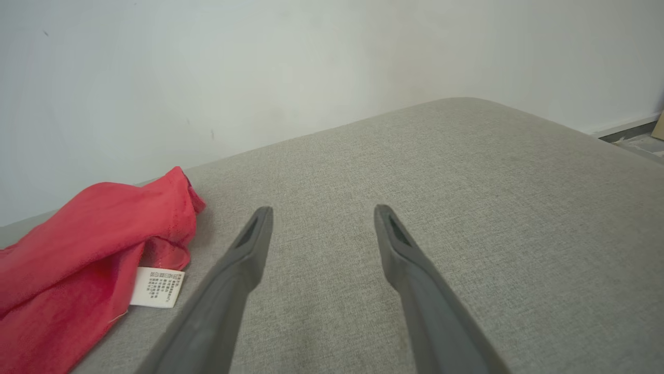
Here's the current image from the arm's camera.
The white care label at <157, 283> is roughly 1.3 inches across.
Looking through the camera, the red cloth at <68, 266> is about 6.2 inches away.
The distance from the camera to the white care label at <157, 283> comes out to 7.0 inches.
